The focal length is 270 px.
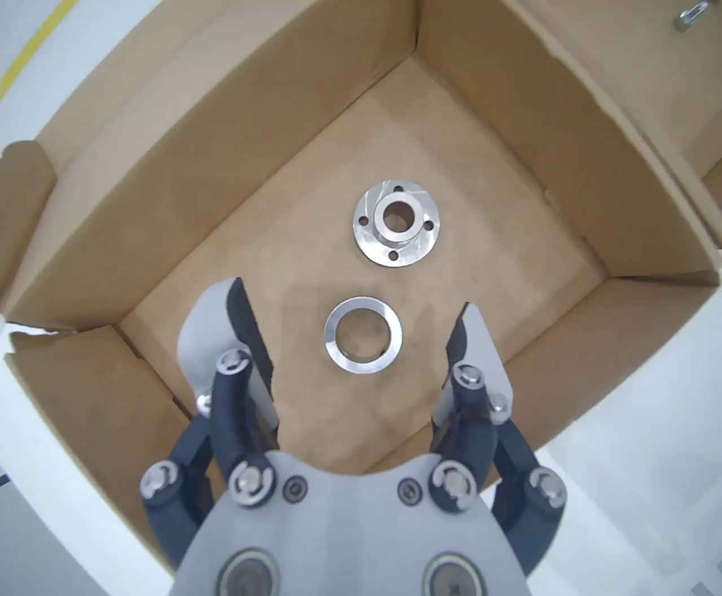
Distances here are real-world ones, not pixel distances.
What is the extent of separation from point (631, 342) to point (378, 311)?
0.132m

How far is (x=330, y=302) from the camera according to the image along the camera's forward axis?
0.186 meters

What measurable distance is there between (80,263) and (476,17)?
0.827 feet

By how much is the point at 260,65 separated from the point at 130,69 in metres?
0.228

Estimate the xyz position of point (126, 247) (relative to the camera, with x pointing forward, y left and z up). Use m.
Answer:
(0.157, 0.137, 0.033)

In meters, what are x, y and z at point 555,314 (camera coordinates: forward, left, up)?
(0.174, -0.135, -0.008)

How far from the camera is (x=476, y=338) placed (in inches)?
3.88

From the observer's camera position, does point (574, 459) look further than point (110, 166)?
Yes

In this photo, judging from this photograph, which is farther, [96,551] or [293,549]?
[96,551]

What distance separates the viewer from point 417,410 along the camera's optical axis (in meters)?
0.184

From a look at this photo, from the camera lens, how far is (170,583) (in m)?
0.210

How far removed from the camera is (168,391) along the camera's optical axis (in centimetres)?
19.4

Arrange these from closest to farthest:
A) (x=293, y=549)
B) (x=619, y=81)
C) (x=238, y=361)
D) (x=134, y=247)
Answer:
(x=293, y=549), (x=238, y=361), (x=619, y=81), (x=134, y=247)

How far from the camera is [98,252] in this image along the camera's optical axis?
5.85 inches

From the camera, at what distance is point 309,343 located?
188mm

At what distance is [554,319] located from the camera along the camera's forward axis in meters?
0.174

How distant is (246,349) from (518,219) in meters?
0.180

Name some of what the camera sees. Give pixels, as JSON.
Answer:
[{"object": "round metal flange", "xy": [395, 222]}, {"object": "plain metal ring", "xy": [364, 341]}]
